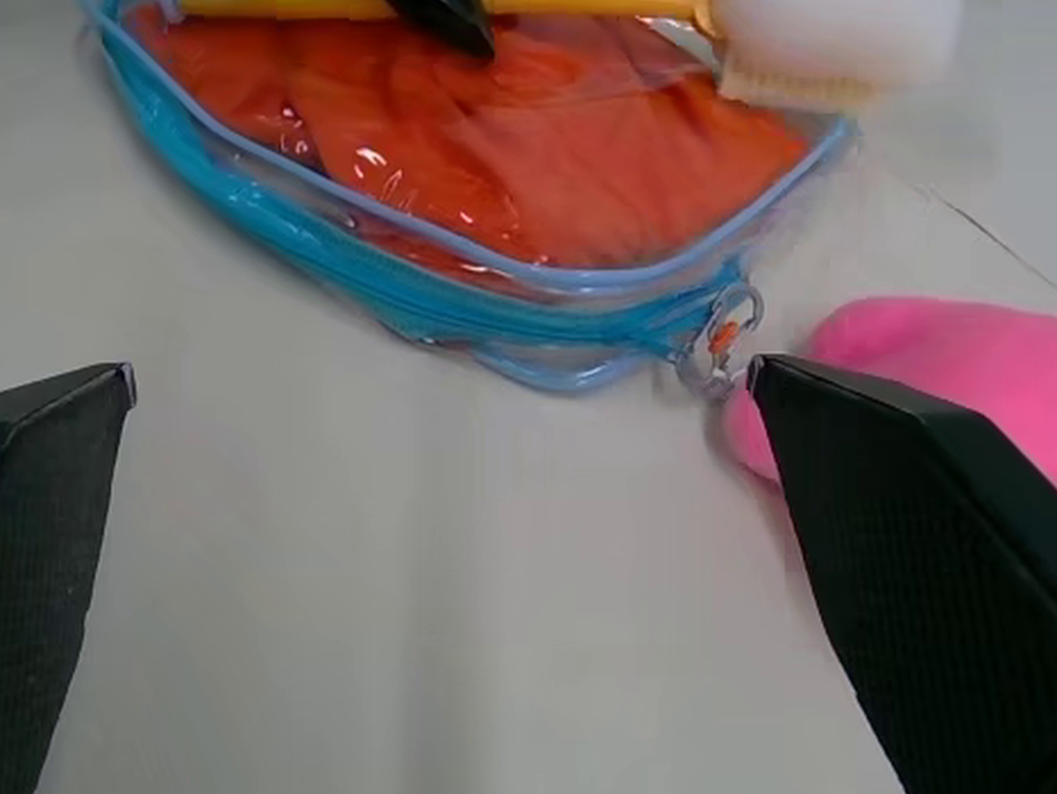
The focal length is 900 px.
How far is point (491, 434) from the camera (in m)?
0.24
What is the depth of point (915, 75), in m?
0.27
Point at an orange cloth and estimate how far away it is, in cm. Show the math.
Position in the image: (590, 148)
Endpoints: (240, 132), (805, 148)
Apparent size = √((805 − 240)² + (148 − 132)²) = 565 px
Actual size ≈ 18.3 cm
Distance = focal length × actual size / apparent size = 900 × 18.3 / 565 = 29.2 cm
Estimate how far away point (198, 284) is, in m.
0.26
